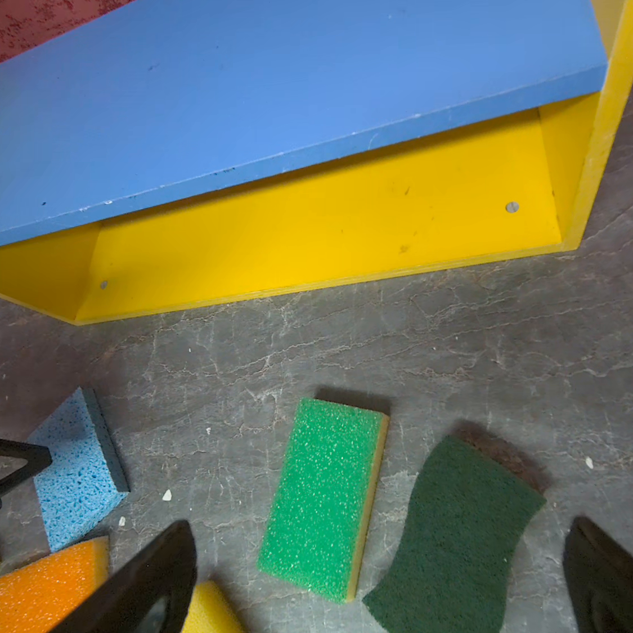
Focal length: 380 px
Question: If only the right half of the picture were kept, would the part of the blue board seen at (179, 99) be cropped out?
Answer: Yes.

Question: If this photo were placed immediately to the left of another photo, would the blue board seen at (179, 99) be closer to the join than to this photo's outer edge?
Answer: No.

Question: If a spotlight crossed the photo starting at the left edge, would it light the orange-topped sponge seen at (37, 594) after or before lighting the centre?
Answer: Before.

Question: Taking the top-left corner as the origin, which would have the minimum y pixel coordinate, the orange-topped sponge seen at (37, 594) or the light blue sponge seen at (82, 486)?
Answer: The light blue sponge.

